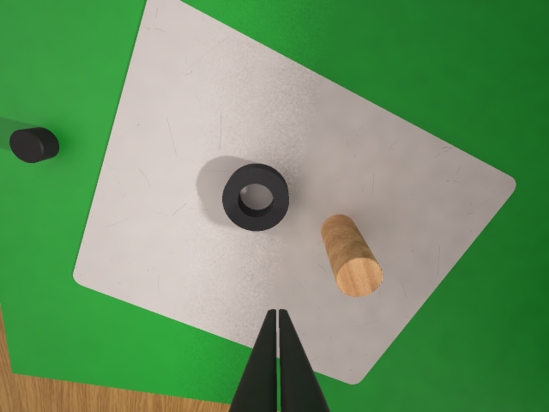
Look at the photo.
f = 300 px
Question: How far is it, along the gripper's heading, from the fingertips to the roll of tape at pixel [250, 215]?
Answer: 6.0 inches

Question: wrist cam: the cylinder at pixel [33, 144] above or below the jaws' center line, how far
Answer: 1.9 inches up

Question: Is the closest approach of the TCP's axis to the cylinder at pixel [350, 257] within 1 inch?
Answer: no

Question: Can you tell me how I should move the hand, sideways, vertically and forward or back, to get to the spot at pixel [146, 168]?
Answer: 4.7 inches left; 0.9 inches up; 6.7 inches forward

